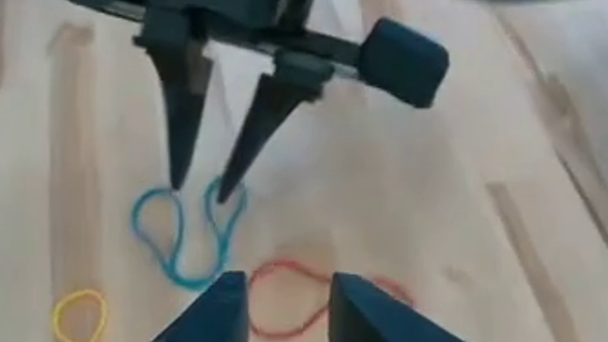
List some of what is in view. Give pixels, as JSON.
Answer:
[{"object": "blue rubber band", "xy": [174, 235]}]

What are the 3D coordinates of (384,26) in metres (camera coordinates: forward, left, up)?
(0.270, -0.034, 0.063)

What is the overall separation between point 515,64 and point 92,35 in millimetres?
299

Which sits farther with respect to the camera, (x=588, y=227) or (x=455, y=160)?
(x=455, y=160)

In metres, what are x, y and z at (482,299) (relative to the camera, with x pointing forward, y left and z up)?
(0.305, -0.088, -0.064)

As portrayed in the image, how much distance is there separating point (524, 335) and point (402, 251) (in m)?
0.071

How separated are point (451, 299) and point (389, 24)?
0.455 feet

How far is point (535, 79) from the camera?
37.8 centimetres

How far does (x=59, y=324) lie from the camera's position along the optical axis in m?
0.315

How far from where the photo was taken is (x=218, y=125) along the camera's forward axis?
1.258 ft

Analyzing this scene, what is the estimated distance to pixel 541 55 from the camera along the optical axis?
0.389 meters

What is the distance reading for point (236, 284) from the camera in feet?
0.323

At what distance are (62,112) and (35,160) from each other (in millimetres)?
41

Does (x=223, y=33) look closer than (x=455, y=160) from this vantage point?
Yes

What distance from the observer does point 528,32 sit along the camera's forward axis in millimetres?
400

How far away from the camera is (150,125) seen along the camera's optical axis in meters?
0.389

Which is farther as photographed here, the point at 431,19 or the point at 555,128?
the point at 431,19

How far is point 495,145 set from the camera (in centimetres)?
35.5
